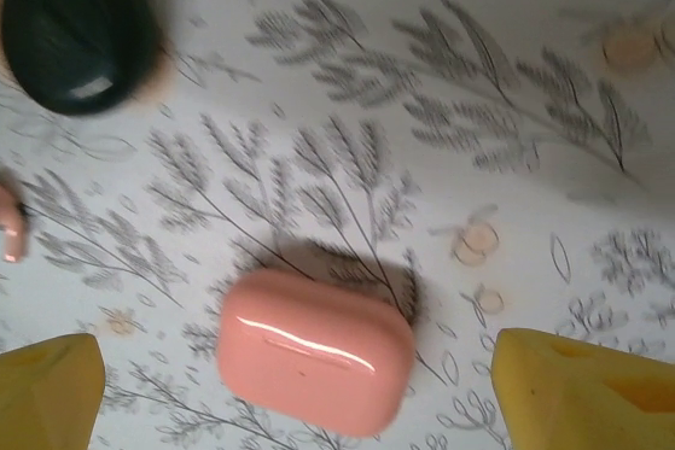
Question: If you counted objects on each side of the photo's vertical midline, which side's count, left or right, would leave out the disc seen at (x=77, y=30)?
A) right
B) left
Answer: A

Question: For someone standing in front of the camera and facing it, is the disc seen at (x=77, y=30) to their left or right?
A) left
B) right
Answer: B

